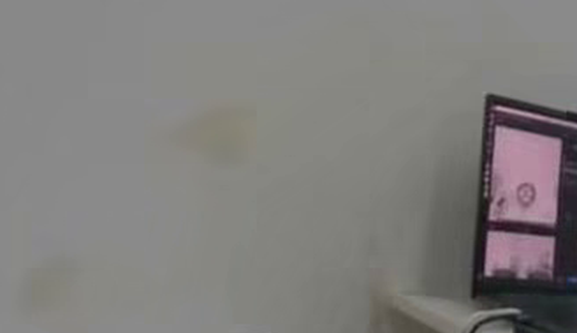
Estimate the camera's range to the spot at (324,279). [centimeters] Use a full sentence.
In camera coordinates, the spot at (324,279) has a depth of 72.6 centimeters.

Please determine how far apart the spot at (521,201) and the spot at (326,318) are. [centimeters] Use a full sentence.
The real-world distance between the spot at (521,201) and the spot at (326,318) is approximately 29.2 centimeters.

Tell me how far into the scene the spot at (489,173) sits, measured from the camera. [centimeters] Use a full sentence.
Looking through the camera, the spot at (489,173) is about 70.2 centimeters away.

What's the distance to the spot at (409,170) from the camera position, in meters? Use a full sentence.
From the viewpoint of this photo, the spot at (409,170) is 0.762 meters away.

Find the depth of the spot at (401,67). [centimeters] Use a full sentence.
The depth of the spot at (401,67) is 76.1 centimeters.

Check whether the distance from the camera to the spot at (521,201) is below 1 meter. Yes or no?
yes

